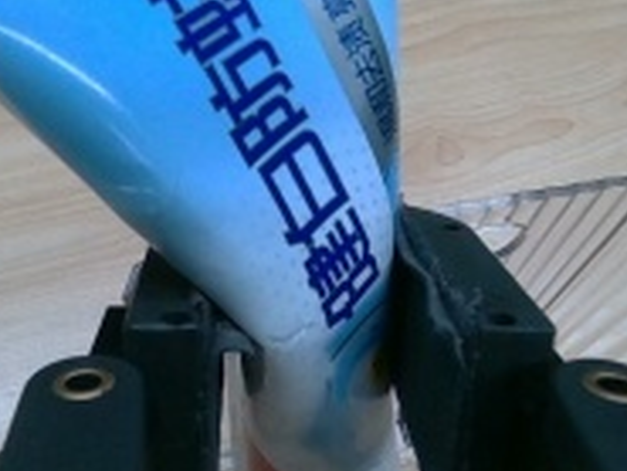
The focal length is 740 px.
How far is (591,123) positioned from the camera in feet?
1.04

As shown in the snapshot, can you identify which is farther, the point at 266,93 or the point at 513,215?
the point at 513,215

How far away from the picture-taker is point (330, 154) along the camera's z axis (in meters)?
0.08

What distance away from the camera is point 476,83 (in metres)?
0.32

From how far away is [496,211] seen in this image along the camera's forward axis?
144 mm

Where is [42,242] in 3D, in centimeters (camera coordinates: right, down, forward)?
(-9.5, 0.2, 24.8)

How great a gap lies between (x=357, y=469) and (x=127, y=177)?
5.0 centimetres

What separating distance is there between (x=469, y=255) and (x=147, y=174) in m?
0.04

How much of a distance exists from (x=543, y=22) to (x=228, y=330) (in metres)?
0.30

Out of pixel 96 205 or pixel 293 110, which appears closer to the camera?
pixel 293 110

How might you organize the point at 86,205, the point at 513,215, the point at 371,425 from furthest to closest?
the point at 86,205 > the point at 513,215 > the point at 371,425

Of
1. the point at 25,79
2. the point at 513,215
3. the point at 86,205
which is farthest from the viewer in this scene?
the point at 86,205

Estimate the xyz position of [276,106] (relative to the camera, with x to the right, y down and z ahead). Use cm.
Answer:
(-0.4, -1.4, 7.7)

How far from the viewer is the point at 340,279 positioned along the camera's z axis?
0.09m

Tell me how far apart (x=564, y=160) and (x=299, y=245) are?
246mm

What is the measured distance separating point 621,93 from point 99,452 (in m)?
0.32

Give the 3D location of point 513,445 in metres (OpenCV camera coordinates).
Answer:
(0.021, 0.022, 0.080)

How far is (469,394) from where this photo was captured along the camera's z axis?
0.08 metres

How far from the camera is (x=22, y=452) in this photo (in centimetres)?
5.9

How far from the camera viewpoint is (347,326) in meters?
0.09

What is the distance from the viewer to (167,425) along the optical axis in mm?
75

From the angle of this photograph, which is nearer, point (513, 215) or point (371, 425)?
point (371, 425)

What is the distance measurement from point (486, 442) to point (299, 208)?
3.2 centimetres
